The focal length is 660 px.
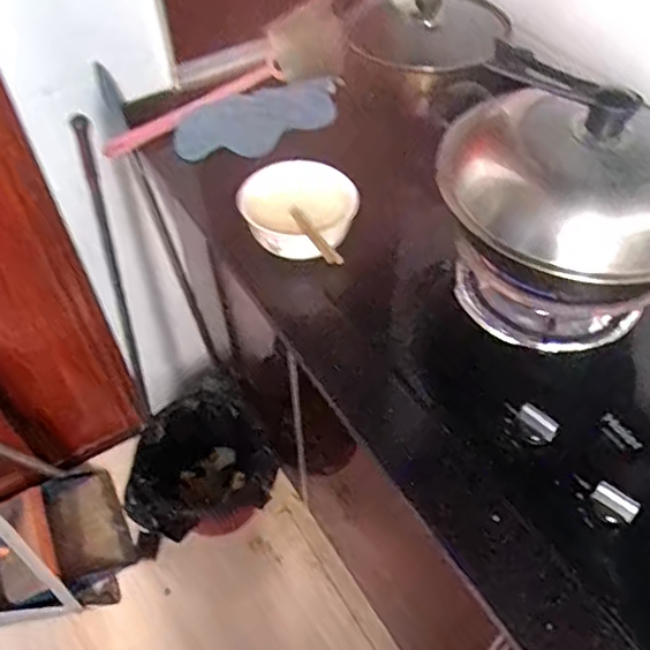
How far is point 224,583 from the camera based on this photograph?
1476 millimetres

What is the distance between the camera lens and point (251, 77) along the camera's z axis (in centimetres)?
105.2

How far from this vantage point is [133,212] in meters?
1.209

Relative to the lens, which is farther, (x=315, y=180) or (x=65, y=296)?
(x=65, y=296)

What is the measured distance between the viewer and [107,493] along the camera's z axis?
4.983 ft

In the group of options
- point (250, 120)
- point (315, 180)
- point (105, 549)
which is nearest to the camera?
point (315, 180)

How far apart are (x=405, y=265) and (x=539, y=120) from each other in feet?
2.126

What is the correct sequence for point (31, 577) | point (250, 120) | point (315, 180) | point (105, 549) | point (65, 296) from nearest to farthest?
point (315, 180) → point (250, 120) → point (65, 296) → point (31, 577) → point (105, 549)

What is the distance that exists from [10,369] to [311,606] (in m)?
0.835

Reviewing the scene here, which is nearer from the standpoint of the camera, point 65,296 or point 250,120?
point 250,120

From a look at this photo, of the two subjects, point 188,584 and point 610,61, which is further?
point 188,584

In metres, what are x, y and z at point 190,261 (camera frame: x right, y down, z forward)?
(-0.283, -0.135, 1.391)

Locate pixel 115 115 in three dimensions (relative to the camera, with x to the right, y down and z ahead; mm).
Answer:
(-315, -315, 996)

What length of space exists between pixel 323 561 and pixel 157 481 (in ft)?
1.403

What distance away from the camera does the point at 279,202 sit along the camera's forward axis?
2.765 feet

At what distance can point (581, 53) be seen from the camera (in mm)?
1243

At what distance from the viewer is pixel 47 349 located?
126.0 centimetres

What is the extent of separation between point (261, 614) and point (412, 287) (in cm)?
81.5

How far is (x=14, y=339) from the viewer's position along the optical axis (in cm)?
120.9

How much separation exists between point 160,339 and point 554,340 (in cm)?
105.0

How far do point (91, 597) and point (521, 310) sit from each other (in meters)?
1.088

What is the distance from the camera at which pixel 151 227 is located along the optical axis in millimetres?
1273

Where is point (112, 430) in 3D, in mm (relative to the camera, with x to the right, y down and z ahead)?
(-501, 248, 1556)
